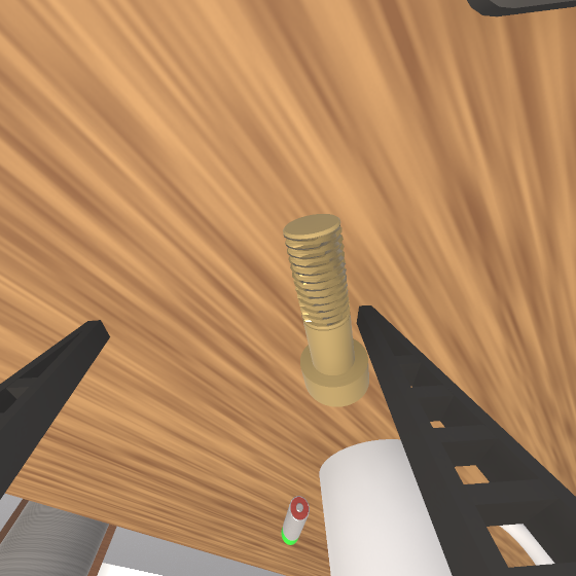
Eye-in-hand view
depth of point (462, 198)
(in cm) Just the number.
7.9
I need to know which is nearer the camera, the mug @ (386, 516) or the bolt @ (325, 312).
bolt
Depth comparison between the battery @ (295, 519) and point (294, 214): which is farther?
battery @ (295, 519)
depth of point (256, 97)
(in cm) Just the number.
6.4
What's the distance from my viewpoint to point (395, 266)? (in cm) Just the number.
9.1
What depth does the camera see point (372, 199) at? (in cm) Just the number.
7.8
I want to know how far point (164, 132) is from the camera. (in cm) Just the number.
6.8
